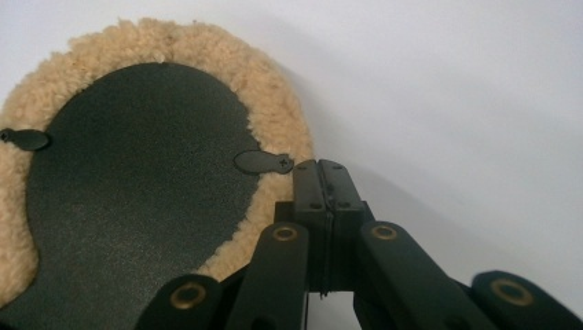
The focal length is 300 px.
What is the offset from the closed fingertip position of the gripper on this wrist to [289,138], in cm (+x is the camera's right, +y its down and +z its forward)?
(-0.9, -1.8, 1.3)

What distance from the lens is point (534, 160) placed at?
0.143 meters

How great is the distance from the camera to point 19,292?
0.123 m

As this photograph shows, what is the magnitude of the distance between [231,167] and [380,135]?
0.075 meters

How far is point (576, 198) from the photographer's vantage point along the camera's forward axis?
0.138 metres

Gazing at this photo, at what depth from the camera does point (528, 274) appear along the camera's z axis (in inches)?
5.22

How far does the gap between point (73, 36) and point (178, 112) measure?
0.313ft

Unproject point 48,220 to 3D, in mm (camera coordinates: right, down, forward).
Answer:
(-107, 25, 130)

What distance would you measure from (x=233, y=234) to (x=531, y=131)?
0.493 ft

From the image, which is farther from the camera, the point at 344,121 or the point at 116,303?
the point at 344,121

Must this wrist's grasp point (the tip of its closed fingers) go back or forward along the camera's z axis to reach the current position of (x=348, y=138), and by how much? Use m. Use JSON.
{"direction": "forward", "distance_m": 0.039}

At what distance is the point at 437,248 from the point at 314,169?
0.077 metres

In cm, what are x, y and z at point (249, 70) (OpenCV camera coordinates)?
(-1.9, -4.2, 13.4)

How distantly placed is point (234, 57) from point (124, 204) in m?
0.081

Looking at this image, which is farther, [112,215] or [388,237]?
[112,215]

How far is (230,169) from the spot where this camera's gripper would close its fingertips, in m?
0.039

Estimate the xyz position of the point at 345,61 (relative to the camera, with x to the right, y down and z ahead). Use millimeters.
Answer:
(29, -55, 159)

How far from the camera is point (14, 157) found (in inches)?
5.33

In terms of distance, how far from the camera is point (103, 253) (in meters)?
0.124

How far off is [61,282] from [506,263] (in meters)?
0.193

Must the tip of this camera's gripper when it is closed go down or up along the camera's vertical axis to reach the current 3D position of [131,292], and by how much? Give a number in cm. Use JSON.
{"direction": "down", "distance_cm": 4.4}

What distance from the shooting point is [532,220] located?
13.7 cm

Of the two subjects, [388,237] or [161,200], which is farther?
[161,200]

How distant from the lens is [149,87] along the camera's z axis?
5.37 inches

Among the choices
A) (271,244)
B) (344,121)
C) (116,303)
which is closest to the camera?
(271,244)

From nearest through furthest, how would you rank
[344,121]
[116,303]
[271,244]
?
[271,244] < [116,303] < [344,121]

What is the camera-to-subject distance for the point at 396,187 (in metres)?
0.144
